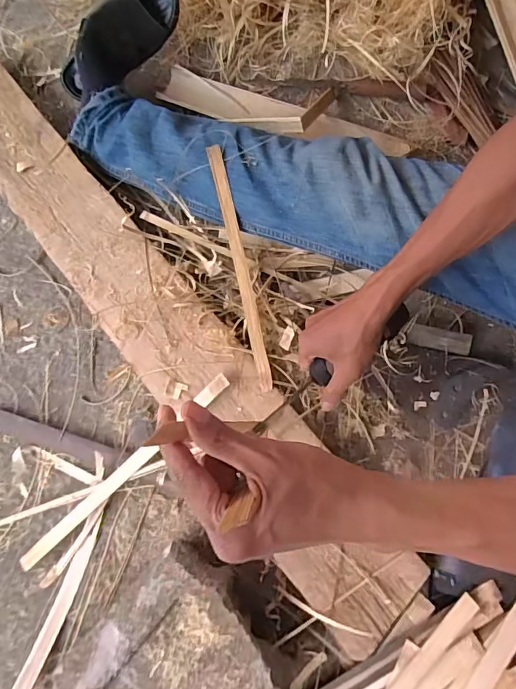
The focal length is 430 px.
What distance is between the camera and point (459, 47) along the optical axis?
541 mm

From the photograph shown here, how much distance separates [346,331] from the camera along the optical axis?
0.446 metres

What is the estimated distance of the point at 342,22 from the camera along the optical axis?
563 millimetres

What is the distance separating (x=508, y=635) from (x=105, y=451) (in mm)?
541

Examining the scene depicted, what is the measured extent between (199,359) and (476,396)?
374 mm

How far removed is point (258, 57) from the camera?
0.691 meters

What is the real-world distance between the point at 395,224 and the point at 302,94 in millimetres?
380

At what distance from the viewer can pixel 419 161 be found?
455 mm

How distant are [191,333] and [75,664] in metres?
0.357

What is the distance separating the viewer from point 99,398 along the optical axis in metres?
0.706

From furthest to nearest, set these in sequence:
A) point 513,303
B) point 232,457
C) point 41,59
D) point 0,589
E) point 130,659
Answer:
point 41,59 → point 0,589 → point 130,659 → point 513,303 → point 232,457

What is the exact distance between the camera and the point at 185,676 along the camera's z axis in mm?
556

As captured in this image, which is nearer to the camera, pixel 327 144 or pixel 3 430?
pixel 327 144

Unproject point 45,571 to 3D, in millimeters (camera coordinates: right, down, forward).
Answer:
(-259, 271, 696)

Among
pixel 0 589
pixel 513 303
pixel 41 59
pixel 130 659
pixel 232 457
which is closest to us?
pixel 232 457

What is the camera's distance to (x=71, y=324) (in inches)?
28.42

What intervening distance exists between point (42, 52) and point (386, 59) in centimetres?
63.9

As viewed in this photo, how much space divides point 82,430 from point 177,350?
187 mm

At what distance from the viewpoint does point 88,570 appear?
26.98 inches

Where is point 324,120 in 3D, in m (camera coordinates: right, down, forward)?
(0.111, -0.375, 0.646)

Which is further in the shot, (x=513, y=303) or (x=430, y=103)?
(x=430, y=103)

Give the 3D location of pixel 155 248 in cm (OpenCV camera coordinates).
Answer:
(-14.4, -15.3, 65.8)

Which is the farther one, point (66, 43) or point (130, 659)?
point (66, 43)
